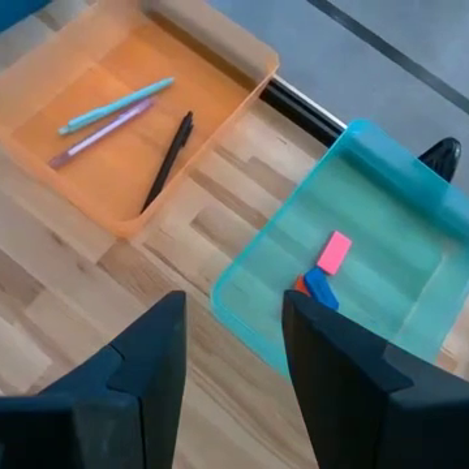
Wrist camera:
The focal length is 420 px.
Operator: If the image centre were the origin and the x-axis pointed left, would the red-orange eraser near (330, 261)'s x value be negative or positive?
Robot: negative
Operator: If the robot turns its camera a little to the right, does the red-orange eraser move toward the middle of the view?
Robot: yes
